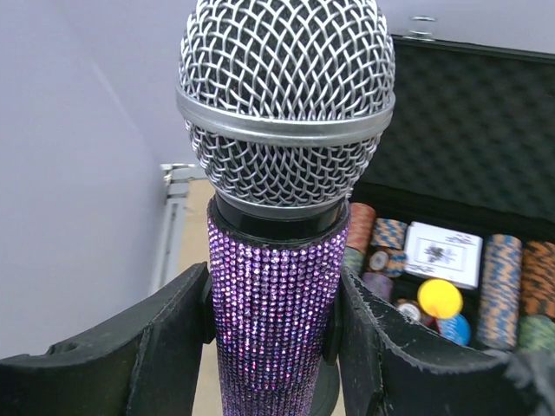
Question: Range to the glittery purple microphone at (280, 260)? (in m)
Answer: 0.095 meters, roughly.

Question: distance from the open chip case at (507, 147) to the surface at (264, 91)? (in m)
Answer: Around 0.451 meters.

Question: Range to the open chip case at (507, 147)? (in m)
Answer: The open chip case at (507, 147) sits about 0.427 meters away.

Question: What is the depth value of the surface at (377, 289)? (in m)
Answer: Roughly 0.448 meters.

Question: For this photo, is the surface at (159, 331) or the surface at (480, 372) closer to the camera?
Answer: The surface at (480, 372) is closer to the camera.

